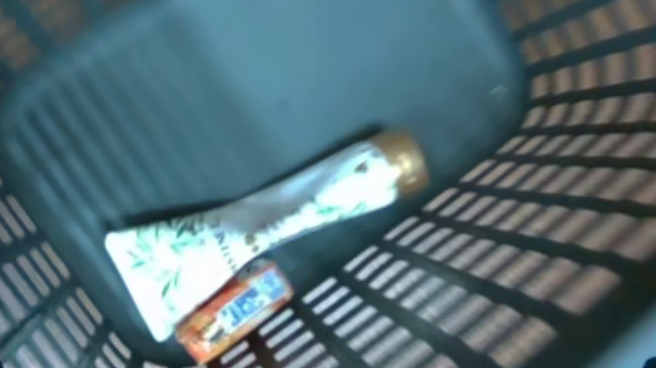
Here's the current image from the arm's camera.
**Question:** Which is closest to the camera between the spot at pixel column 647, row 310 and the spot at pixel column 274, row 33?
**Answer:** The spot at pixel column 647, row 310

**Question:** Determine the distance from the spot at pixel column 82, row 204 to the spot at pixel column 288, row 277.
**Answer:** 15.0 cm

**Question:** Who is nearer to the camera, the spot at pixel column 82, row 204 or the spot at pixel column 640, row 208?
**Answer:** The spot at pixel column 640, row 208

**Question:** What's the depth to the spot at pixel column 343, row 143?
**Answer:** 44.4 cm

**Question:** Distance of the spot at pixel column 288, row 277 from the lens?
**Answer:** 42.0 cm

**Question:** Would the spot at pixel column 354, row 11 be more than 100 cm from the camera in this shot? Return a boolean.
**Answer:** False

